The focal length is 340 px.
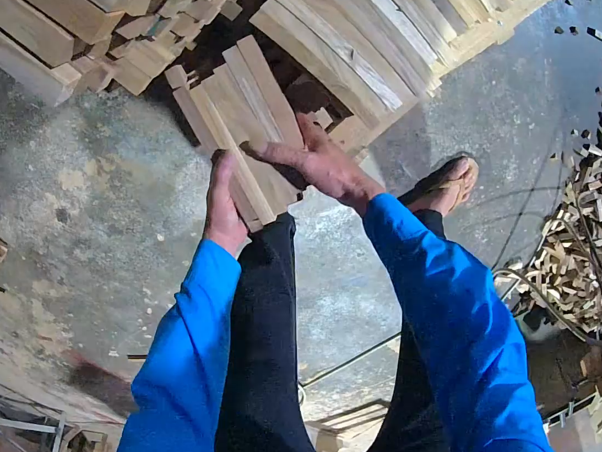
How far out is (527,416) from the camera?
0.209 m

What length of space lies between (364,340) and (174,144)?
3.287 ft

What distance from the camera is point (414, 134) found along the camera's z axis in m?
0.786

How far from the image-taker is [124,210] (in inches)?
34.62

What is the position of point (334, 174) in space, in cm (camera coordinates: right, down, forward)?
(4.1, -6.2, 40.4)

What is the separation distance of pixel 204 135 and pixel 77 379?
6.663ft

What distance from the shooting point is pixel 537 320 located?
1.172m

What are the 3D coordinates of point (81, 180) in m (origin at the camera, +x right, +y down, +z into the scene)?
(-0.607, -0.147, 0.804)

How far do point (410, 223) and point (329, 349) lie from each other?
1099mm

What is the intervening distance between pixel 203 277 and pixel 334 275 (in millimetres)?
699

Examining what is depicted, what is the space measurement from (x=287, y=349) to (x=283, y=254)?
207 mm

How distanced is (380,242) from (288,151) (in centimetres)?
15.3

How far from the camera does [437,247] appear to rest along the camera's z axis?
1.139 feet

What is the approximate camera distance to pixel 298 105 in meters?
0.518

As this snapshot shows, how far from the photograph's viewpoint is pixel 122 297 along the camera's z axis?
1.127 m

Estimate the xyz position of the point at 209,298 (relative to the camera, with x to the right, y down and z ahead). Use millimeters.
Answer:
(-117, 92, 417)

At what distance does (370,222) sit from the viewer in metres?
0.398

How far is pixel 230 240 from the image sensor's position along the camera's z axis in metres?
0.477
